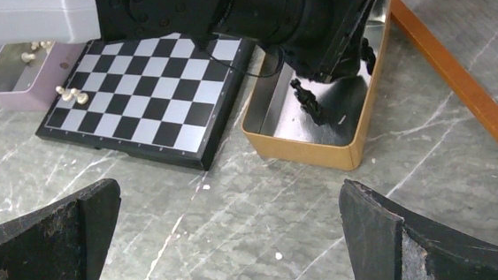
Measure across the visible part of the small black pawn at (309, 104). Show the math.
True size ≈ 6.1 cm
Edges: (294, 78), (321, 124)
Size in pixels = √((321 - 294)² + (124 - 78)²) = 53 px
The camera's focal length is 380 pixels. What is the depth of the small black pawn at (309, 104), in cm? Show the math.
Depth = focal length × true size / size in pixels = 380 × 6.1 / 53 = 43.7 cm
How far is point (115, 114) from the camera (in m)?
0.503
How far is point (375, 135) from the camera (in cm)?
38.9
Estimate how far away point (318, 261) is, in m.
0.351
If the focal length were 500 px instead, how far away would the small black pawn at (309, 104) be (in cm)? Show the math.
Depth = focal length × true size / size in pixels = 500 × 6.1 / 53 = 57.5 cm
